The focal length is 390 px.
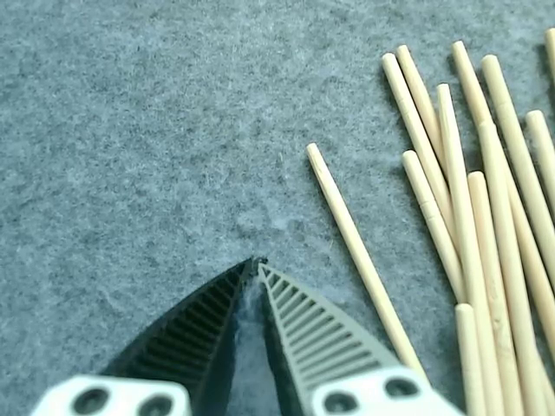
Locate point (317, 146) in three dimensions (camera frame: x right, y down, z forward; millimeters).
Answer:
(16, -24, 152)

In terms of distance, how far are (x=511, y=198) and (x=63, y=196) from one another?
16.8cm

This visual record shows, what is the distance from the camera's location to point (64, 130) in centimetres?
16.2

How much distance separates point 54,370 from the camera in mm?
142

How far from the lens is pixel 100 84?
16.5cm

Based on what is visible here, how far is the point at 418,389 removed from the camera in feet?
0.24

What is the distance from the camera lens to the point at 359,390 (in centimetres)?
7.5

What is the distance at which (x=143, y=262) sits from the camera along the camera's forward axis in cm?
14.8

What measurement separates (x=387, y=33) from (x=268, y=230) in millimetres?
93

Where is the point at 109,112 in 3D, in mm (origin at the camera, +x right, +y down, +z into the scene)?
(-69, -40, 162)

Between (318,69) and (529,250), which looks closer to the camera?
(529,250)

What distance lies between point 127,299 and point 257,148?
0.07 metres

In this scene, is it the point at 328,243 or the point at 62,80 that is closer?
the point at 328,243

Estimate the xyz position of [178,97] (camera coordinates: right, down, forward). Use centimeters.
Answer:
(-4.1, -4.5, 16.1)

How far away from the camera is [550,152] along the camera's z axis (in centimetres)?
13.9

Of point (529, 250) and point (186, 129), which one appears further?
point (186, 129)

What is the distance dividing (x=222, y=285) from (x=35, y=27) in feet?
0.49

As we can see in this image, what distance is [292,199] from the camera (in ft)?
0.49

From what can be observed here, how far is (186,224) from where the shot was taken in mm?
150

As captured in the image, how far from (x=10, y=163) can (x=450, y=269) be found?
175mm

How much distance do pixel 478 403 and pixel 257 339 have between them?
0.07 metres
